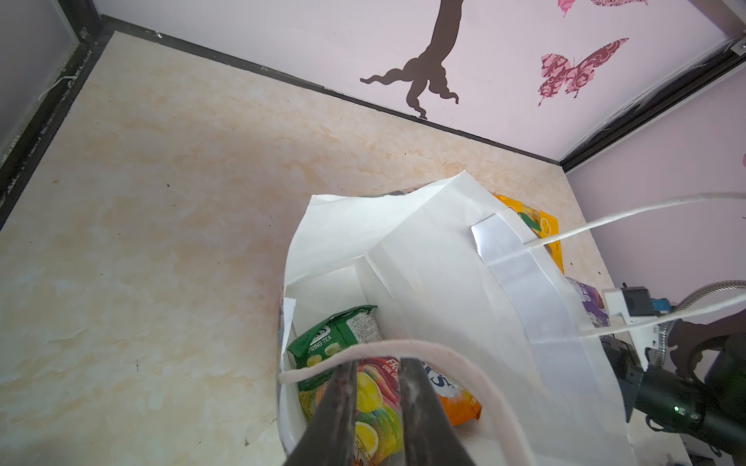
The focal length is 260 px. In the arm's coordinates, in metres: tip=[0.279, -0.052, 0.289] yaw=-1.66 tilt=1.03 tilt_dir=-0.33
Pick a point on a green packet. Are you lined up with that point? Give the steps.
Green packet: pixel (335, 335)
Where the gripper would land, going straight down: (293, 379)
Error right in the image ≈ 0.039 m
Error up in the image ≈ 0.044 m
Image right, in the arm's axes = (cos(yaw), sin(yaw)) = (cos(-1.66), sin(-1.66)) = (-0.089, -0.996)
Image up, in the arm's axes = (-sin(yaw), cos(yaw)) = (0.996, -0.089)
Move = error right × image right + error up × image up = 0.039 × (-0.089, -0.996) + 0.044 × (0.996, -0.089) = (0.040, -0.043) m
Target = tip + move = (0.279, -0.052) + (0.040, -0.043) = (0.319, -0.095) m
Distance to move = √(0.040² + (-0.043)²) = 0.059 m
Lined up (within 0.02 m)? 0.059 ≥ 0.02, so no
